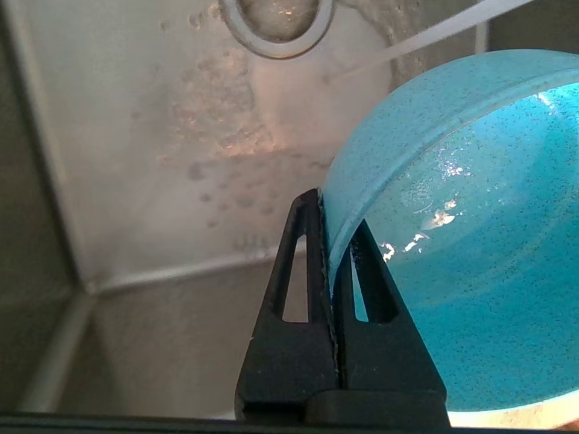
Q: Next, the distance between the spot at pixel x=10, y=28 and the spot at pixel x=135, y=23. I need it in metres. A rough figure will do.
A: The direct distance between the spot at pixel x=10, y=28 and the spot at pixel x=135, y=23 works out to 0.10 metres.
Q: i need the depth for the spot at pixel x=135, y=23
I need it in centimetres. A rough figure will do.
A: Seen from the camera, the spot at pixel x=135, y=23 lies at a depth of 35 centimetres.
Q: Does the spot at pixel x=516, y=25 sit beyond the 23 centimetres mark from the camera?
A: yep
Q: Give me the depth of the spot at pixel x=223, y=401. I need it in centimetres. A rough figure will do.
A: Measured from the camera, the spot at pixel x=223, y=401 is 26 centimetres away.
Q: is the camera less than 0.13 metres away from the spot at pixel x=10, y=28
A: nope
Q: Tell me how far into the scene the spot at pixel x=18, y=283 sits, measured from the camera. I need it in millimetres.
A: The spot at pixel x=18, y=283 lies at roughly 275 millimetres from the camera.
